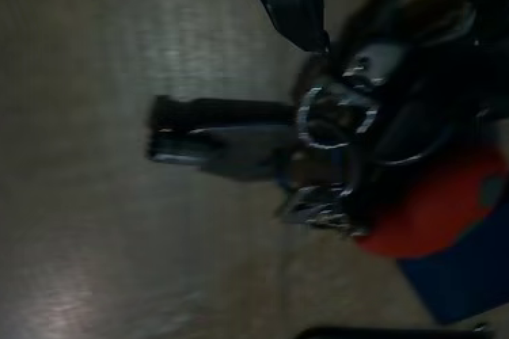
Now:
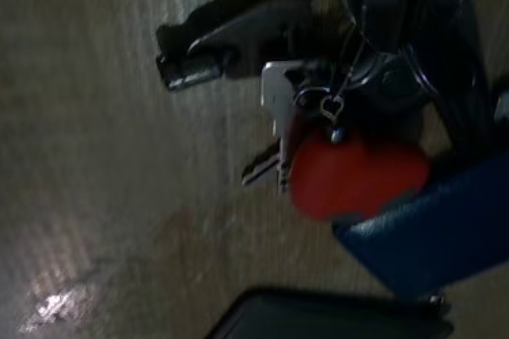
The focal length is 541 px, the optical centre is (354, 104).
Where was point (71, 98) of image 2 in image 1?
[154, 167]
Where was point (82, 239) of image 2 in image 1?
[153, 294]
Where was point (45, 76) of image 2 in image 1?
[132, 149]
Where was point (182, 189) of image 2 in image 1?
[250, 242]
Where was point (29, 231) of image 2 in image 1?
[105, 290]
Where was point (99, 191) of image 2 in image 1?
[173, 250]
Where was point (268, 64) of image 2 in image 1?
moved
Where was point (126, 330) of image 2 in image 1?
out of view
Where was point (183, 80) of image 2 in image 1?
moved
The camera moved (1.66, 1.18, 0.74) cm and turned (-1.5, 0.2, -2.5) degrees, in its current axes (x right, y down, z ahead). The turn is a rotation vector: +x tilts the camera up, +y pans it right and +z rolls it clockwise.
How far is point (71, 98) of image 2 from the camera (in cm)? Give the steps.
In image 1: (154, 167)
Lens distortion: small
Without the rotation = (154, 167) rotated by (1.5, -0.2, 2.5) degrees = (150, 144)
Parallax in x = 150 - 71 = 79 px
Pixels from centre = 150 - 354 = -204 px
Depth = (focal length × move right - pixels from centre × move ahead) / parallax = (541 × 1.66 - (-204) × 0.74) / 79 = (898.06 - (-150.96)) / 79 = 1049.02 / 79 = 13.3 cm
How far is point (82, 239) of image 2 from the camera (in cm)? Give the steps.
In image 1: (153, 294)
Lens distortion: small
Without the rotation = (153, 294) rotated by (1.5, -0.2, 2.5) degrees = (145, 270)
Parallax in x = 145 - 82 = 63 px
Pixels from centre = 145 - 354 = -209 px
Depth = (focal length × move right - pixels from centre × move ahead) / parallax = (541 × 1.66 - (-209) × 0.74) / 63 = (898.06 - (-154.66)) / 63 = 1052.72 / 63 = 16.7 cm
